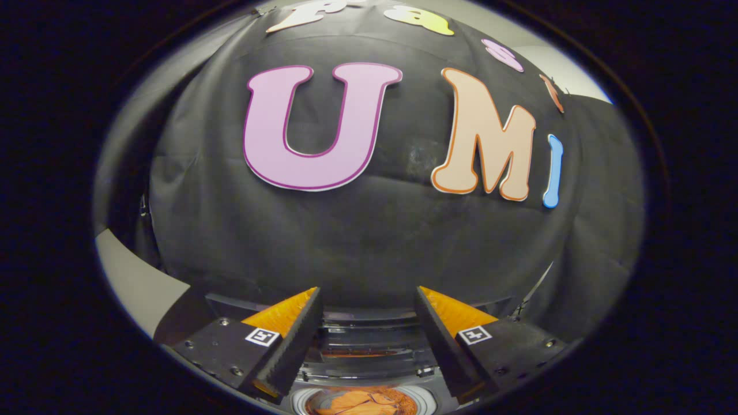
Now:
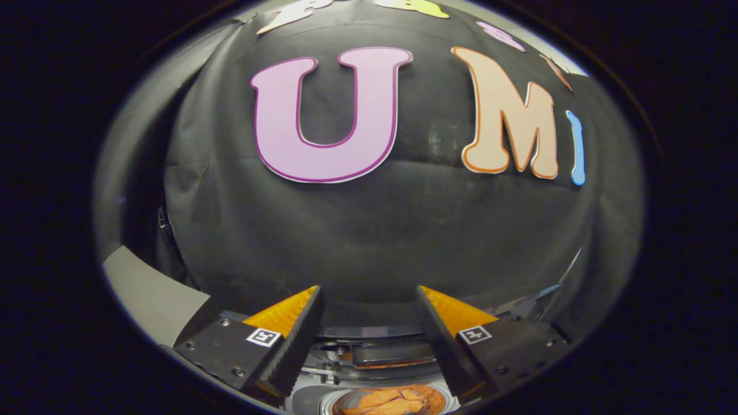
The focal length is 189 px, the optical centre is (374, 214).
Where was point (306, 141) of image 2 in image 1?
[290, 149]
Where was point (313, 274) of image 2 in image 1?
[285, 275]
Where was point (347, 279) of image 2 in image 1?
[316, 283]
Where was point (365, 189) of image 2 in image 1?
[340, 200]
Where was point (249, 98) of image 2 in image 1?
[244, 99]
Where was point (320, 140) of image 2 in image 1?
[303, 150]
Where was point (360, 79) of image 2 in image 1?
[348, 94]
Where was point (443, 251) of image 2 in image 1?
[408, 261]
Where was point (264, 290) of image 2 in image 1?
[237, 288]
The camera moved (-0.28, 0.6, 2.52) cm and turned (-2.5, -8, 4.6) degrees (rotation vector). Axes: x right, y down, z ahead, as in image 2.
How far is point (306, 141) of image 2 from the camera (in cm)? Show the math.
Match in image 1: (290, 149)
Lens distortion: too large to triangulate
Depth ≈ 28.5 cm
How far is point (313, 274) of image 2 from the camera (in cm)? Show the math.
Match in image 1: (285, 275)
Lens distortion: too large to triangulate
Depth ≈ 39.5 cm
